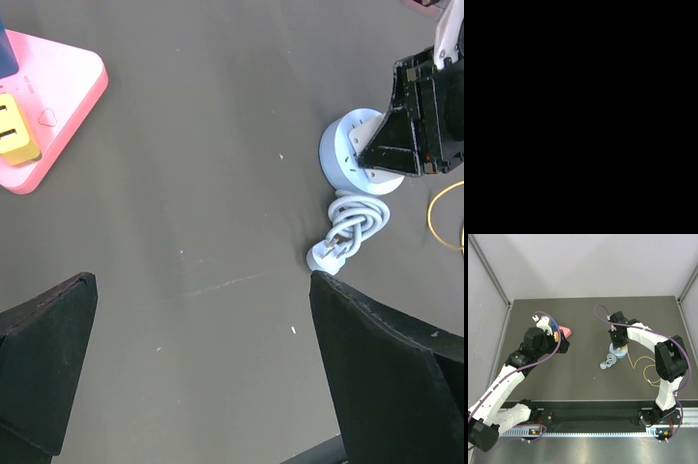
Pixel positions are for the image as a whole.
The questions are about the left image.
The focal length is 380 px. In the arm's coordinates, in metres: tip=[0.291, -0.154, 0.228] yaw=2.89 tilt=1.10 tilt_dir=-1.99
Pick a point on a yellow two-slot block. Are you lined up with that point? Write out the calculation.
Yellow two-slot block: pixel (6, 129)
Where the gripper would land if lowered straight down: (132, 297)
Error right in the picture ≈ -0.102 m
Error up in the picture ≈ 0.112 m
Picture right, in the arm's axes = (cos(yaw), sin(yaw)) = (cos(2.89), sin(2.89)) = (-0.969, 0.249)
Picture up, in the arm's axes = (-sin(yaw), cos(yaw)) = (-0.249, -0.969)
Move = error right × picture right + error up × picture up = -0.102 × (-0.969, 0.249) + 0.112 × (-0.249, -0.969) = (0.071, -0.134) m
Goal = tip + move = (0.291, -0.154) + (0.071, -0.134) = (0.362, -0.288) m
Distance to move = √(0.071² + (-0.134)²) = 0.152 m
Lined up (within 0.02 m)? 0.152 ≥ 0.02, so no
